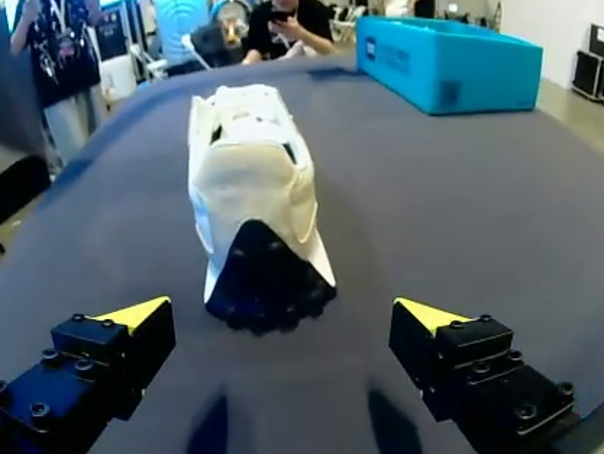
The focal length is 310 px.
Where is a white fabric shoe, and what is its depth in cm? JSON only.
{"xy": [252, 170], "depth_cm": 15.0}
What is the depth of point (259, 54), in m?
1.615
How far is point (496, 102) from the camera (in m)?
0.448
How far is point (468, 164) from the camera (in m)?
0.328
